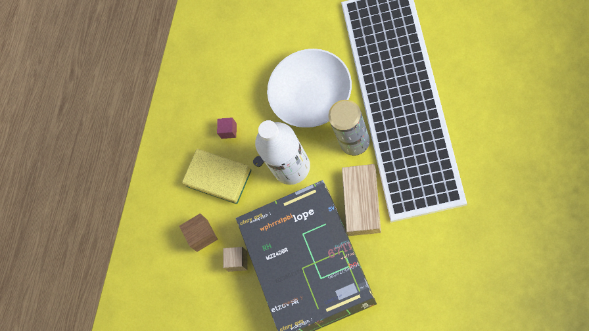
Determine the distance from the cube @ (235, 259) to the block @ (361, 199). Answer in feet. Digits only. 0.8
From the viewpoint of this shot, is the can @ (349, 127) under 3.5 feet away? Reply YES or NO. NO
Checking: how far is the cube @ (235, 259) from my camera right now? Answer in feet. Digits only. 4.6
